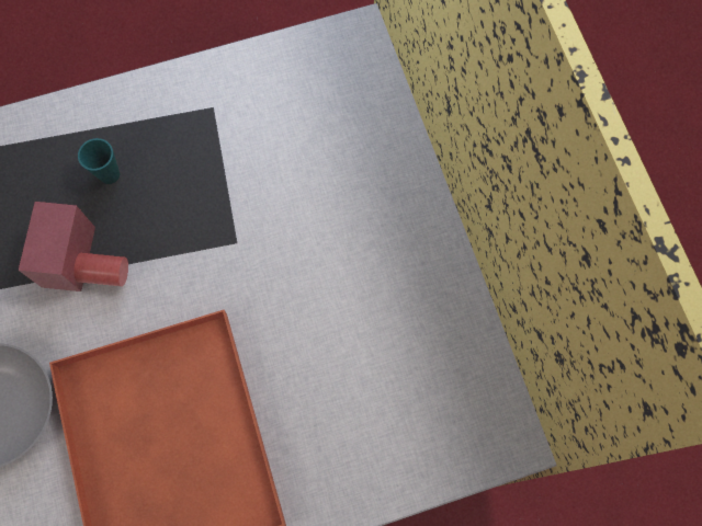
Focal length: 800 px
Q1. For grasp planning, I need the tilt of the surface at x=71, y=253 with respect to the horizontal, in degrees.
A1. 88

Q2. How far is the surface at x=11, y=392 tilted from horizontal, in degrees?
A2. 0

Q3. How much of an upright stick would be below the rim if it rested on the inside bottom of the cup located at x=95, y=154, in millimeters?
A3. 67

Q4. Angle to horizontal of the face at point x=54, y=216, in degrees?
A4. 0

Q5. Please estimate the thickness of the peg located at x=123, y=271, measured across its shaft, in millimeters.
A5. 41

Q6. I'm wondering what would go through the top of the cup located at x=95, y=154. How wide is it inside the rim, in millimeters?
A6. 44

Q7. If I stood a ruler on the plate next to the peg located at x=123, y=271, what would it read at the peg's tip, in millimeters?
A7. 61

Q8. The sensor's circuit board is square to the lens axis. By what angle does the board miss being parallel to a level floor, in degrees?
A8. 18

